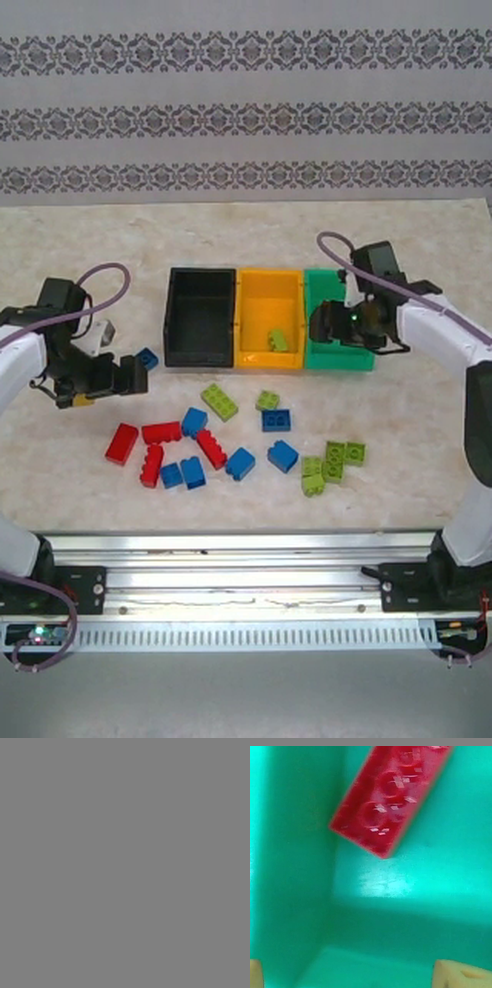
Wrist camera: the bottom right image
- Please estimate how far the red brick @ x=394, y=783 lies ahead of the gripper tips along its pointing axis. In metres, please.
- That'd be 0.069 metres.
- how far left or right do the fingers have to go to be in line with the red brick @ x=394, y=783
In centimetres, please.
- My estimate is 2.2 centimetres right.
